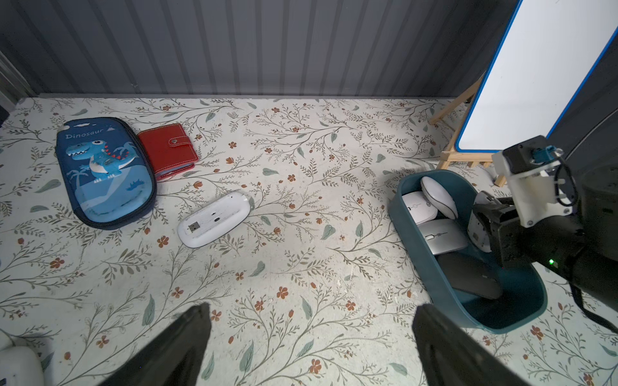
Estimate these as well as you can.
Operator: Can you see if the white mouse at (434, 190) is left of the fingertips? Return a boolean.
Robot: false
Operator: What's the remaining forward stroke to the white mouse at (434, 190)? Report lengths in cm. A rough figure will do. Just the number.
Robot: 29
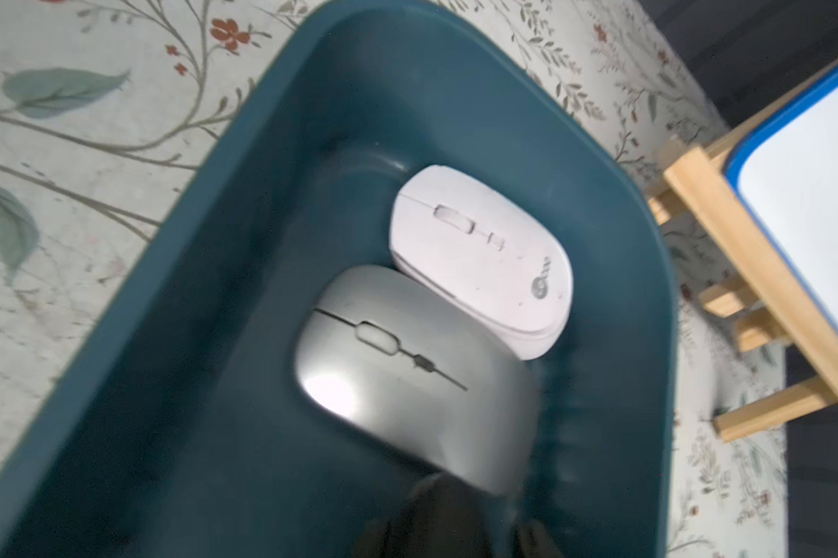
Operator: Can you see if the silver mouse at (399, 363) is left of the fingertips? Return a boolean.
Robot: true
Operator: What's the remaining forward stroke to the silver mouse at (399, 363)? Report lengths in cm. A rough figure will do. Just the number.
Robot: 5
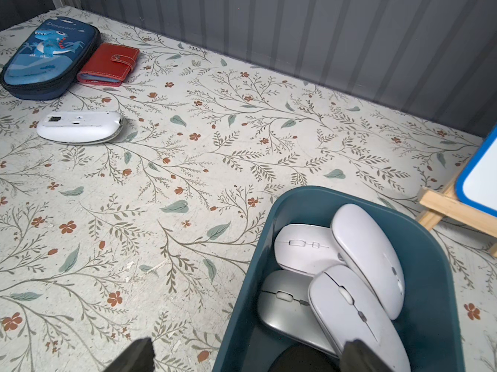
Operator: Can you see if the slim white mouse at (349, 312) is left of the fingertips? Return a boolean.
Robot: false
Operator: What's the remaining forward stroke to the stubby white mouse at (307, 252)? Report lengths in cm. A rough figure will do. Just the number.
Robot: 15
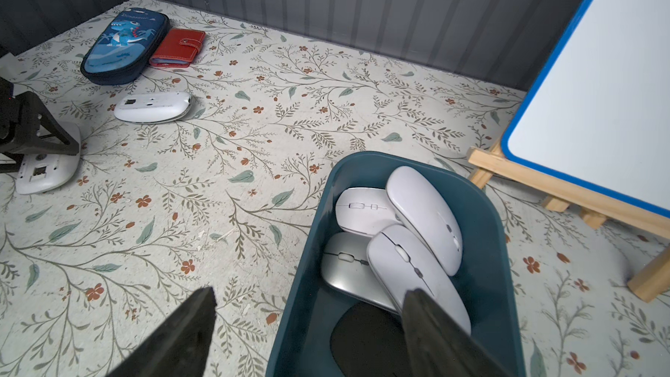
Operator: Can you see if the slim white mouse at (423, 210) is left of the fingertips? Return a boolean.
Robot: false
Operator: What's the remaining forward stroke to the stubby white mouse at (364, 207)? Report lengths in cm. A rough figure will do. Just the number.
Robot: 17
